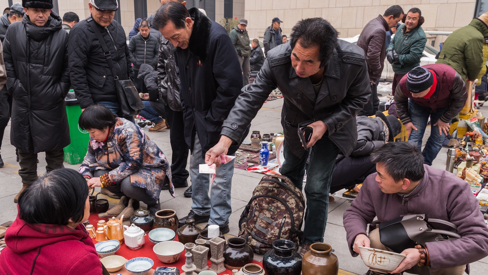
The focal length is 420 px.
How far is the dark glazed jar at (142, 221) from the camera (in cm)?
362.9
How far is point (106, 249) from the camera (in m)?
3.289
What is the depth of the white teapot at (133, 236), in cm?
337.9
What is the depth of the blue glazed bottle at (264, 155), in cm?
537.5
